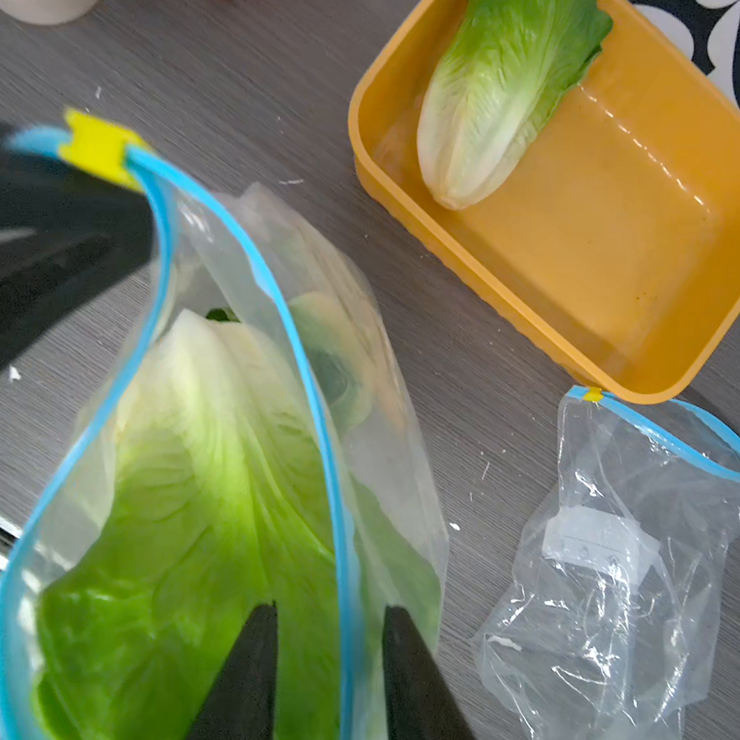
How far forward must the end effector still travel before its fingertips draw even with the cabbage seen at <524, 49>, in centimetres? 30.9 centimetres
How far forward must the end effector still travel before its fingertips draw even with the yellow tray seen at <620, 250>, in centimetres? 36.2 centimetres
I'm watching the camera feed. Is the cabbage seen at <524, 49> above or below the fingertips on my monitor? above
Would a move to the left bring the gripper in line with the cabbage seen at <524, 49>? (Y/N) N
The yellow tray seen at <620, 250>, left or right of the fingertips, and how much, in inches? right by 10.3 inches
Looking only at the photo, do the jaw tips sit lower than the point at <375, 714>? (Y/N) N
